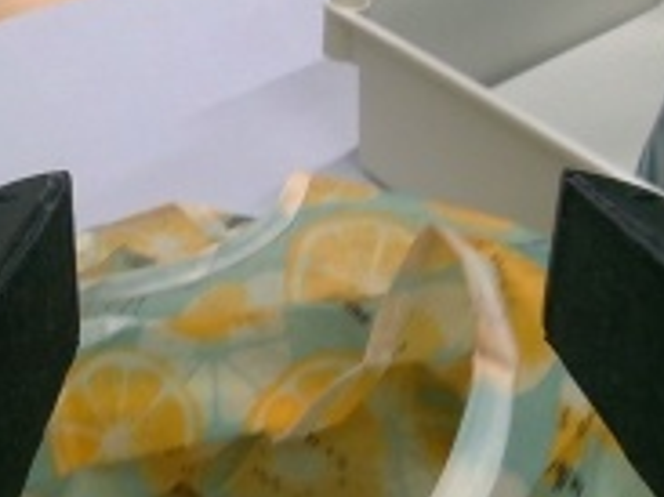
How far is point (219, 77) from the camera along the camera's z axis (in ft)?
1.36

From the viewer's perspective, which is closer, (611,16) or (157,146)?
(157,146)

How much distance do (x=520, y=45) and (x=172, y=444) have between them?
30.3 centimetres

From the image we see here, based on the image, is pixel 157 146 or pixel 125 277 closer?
pixel 125 277

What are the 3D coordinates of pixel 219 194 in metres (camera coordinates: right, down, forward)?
(-0.050, -0.024, 0.346)

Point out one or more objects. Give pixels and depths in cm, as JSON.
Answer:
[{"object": "lemon-print bag", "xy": [317, 382], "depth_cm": 21.1}]

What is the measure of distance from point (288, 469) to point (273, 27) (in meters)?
0.31

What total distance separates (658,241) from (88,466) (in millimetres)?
164

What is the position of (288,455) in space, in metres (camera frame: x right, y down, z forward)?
(-0.012, 0.053, 0.208)

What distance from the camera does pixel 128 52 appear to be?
42.7 centimetres

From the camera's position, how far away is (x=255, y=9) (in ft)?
1.54

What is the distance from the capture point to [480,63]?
40.7cm

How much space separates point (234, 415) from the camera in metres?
0.21

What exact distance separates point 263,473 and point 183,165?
185 mm

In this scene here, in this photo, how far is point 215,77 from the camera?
0.41 meters

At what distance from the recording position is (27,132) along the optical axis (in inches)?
14.53

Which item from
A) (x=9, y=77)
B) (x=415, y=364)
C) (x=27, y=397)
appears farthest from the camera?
(x=9, y=77)

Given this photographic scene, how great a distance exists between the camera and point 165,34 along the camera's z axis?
1.458 ft
